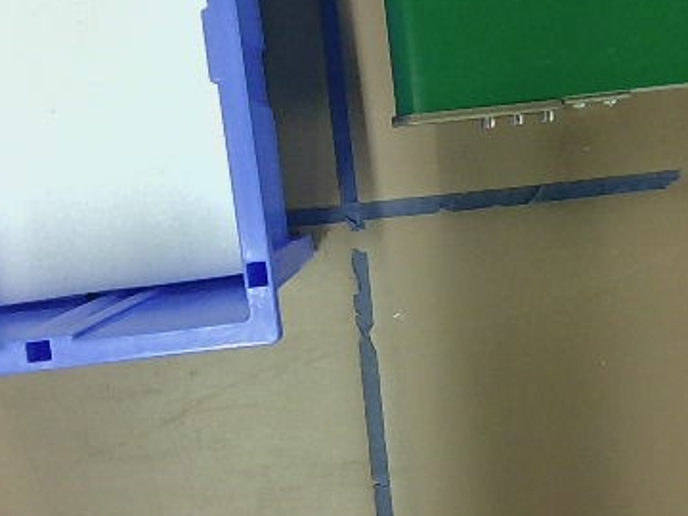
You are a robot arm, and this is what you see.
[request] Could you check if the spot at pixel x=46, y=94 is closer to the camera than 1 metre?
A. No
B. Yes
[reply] B. Yes
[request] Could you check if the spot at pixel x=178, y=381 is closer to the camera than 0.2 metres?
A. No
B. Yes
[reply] A. No
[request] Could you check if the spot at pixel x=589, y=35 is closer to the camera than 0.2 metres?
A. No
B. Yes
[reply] A. No
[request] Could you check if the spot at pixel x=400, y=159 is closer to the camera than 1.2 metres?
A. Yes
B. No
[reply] A. Yes
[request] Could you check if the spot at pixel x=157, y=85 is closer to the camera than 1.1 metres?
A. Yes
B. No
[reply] A. Yes
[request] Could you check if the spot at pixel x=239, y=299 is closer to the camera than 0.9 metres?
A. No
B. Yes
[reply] B. Yes
